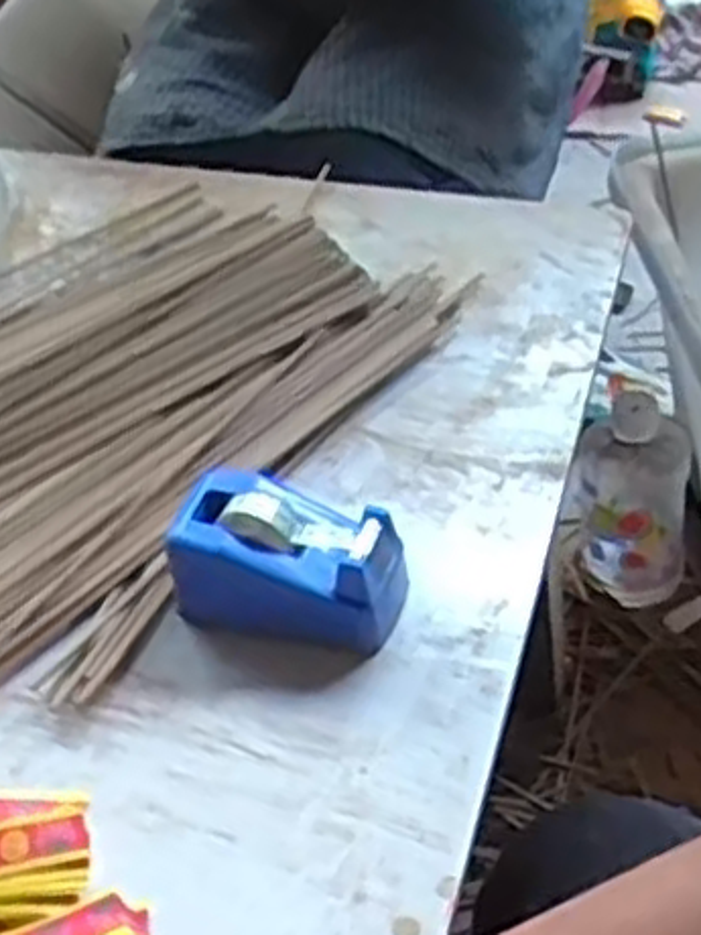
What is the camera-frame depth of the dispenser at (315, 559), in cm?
58.7
